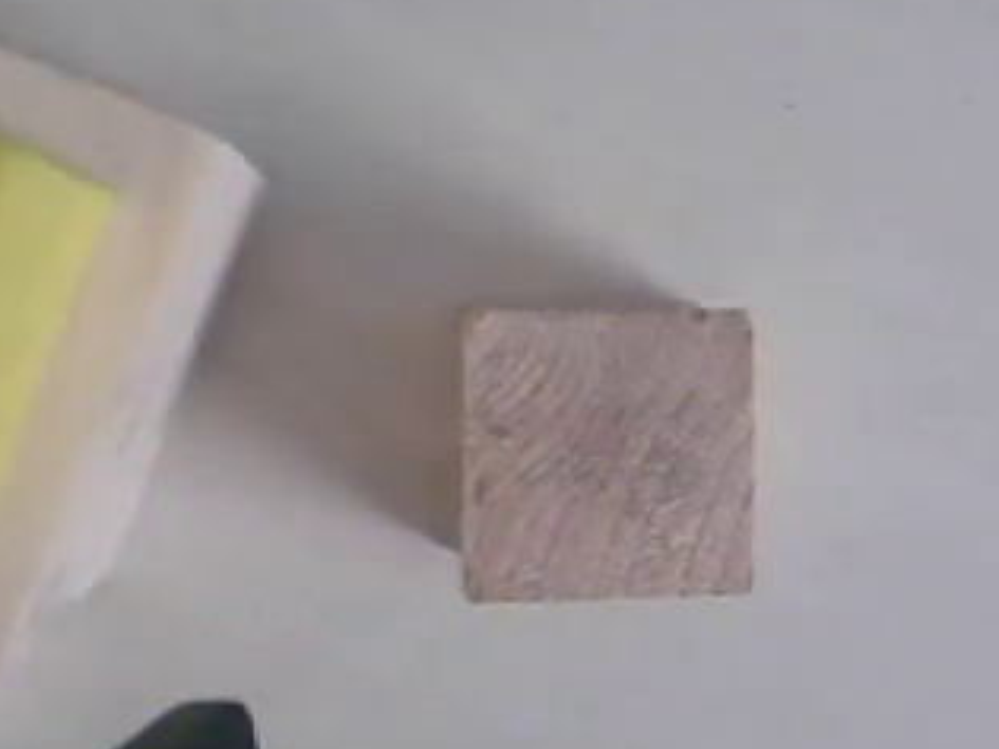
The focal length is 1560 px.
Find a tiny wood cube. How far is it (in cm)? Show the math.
Pixel: (607, 420)
Endpoints: (464, 455), (750, 455)
Span in the image = 750 − 464 = 286 px
Real span ≈ 4.8 cm
Distance from the camera = focal length × real span ÷ span in the image = 1560 × 4.8 ÷ 286 = 26.2 cm
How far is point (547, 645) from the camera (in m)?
0.312
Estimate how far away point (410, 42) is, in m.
0.304
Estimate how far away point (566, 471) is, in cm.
26.1
